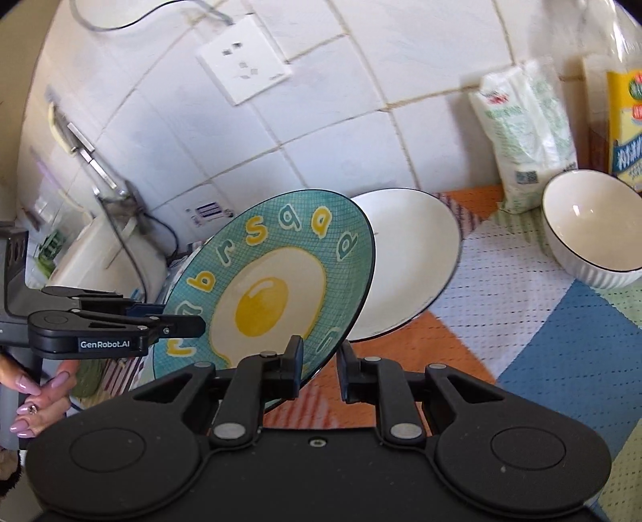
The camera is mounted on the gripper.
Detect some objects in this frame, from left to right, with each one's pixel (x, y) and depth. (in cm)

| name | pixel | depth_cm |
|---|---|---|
| white wall socket | [242, 60] | 26.7 |
| white plate | [418, 238] | 28.7 |
| white plastic packet | [521, 108] | 19.7 |

